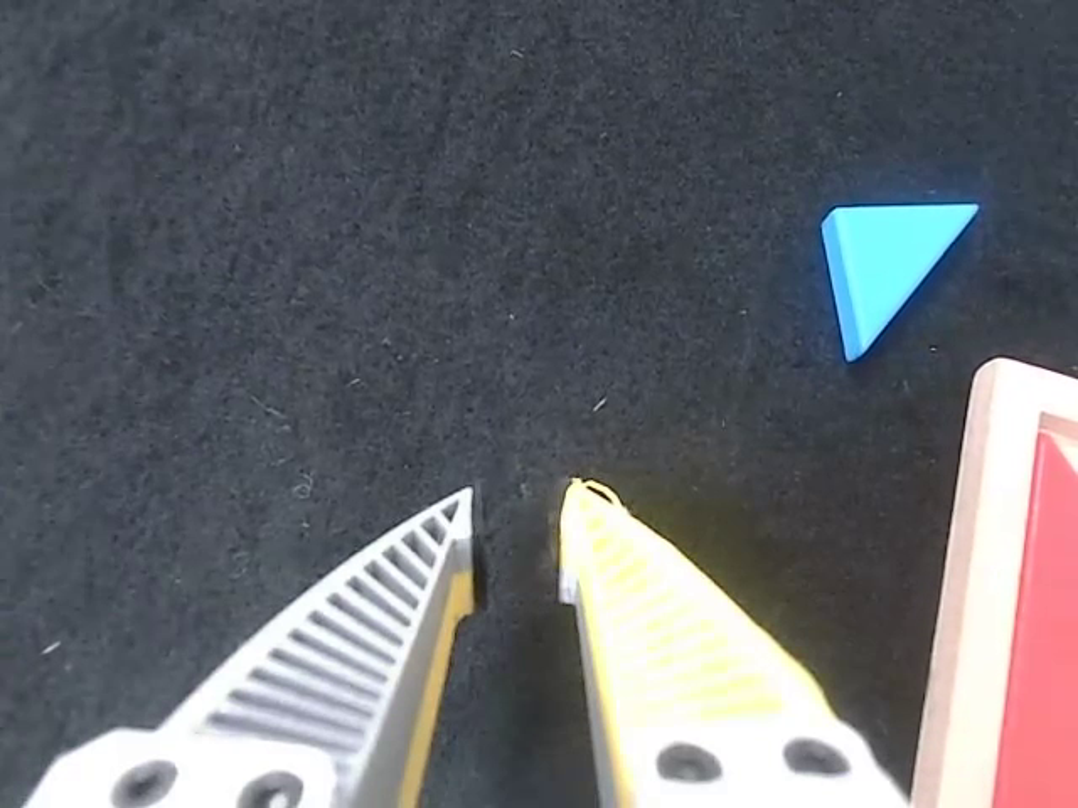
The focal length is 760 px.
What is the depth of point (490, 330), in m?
0.167
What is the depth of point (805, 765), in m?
0.078
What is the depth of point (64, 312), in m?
0.165
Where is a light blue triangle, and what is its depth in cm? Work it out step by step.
Location: (886, 270)
Endpoints: (827, 216), (917, 287)
Span in the image = √((917 − 827)² + (287 − 216)²) = 115 px
True span ≈ 2.4 cm
Depth = focal length × true span ÷ span in the image = 760 × 2.4 ÷ 115 = 15.9 cm
